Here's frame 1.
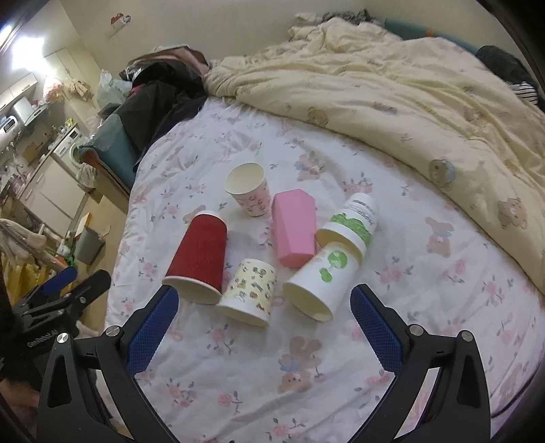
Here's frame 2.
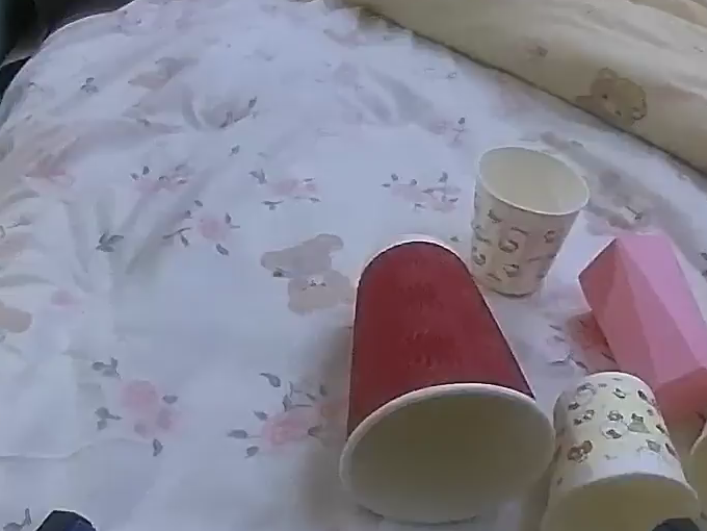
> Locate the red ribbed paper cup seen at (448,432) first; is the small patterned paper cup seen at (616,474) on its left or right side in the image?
Right.
